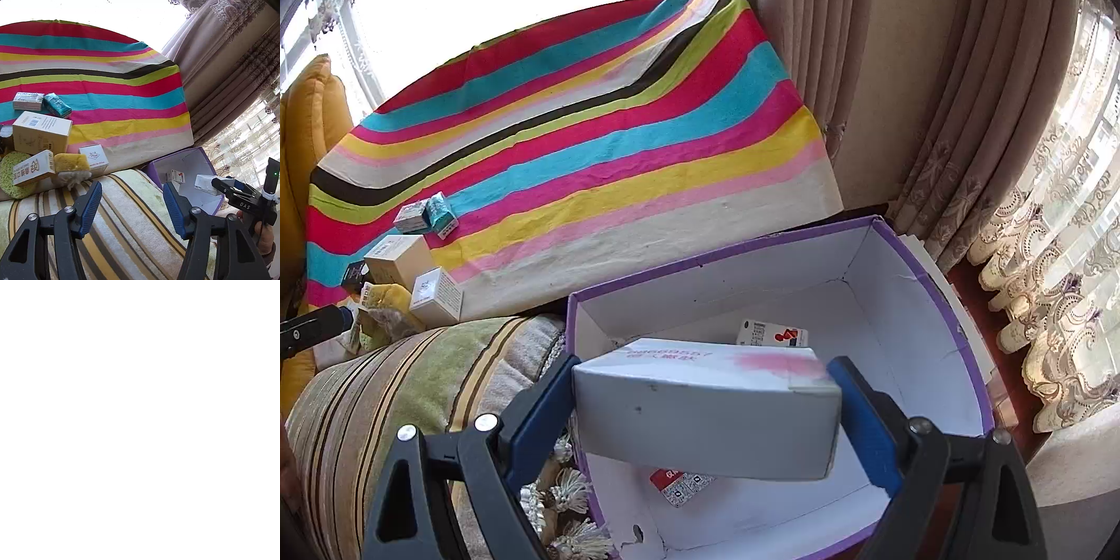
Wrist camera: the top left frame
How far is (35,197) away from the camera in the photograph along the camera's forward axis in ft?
0.44

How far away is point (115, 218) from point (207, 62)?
851 mm

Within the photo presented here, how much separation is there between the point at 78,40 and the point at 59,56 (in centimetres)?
12.5

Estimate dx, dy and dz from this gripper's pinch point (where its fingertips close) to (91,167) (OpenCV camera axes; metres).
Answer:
(-0.064, -0.003, 0.059)

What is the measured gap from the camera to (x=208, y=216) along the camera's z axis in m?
0.07

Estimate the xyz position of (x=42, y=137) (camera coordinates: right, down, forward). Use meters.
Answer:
(-0.139, -0.006, 0.154)

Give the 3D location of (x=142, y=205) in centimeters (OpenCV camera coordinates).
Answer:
(0.3, 8.8, 16.3)

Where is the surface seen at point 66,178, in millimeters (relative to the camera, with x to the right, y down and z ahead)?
(-92, 47, 144)

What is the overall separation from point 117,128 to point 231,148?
1071 millimetres

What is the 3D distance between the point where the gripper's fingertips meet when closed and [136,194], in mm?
64

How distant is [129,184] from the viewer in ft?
0.66

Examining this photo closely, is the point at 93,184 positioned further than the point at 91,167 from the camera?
No

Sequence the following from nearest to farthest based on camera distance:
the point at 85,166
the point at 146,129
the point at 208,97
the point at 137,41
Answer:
the point at 85,166 → the point at 146,129 → the point at 137,41 → the point at 208,97

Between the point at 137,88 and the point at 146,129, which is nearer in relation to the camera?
the point at 146,129

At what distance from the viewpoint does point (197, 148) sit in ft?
1.56

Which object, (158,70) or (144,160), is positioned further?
(158,70)

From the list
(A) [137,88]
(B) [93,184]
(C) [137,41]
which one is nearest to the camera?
(B) [93,184]

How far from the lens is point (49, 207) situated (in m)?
0.12

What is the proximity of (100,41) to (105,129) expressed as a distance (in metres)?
0.50

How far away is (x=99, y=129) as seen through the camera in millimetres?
286

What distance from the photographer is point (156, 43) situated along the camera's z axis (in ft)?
2.26

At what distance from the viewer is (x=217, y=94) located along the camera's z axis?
2.932 ft

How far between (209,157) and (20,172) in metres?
1.32

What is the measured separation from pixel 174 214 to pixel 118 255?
0.247 ft

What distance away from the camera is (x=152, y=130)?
38.9 cm

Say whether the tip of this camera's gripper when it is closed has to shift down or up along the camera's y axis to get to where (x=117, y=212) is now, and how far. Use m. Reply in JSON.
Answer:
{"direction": "down", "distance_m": 0.043}

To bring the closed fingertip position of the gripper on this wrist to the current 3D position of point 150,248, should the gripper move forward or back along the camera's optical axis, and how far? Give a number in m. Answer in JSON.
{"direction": "back", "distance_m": 0.018}
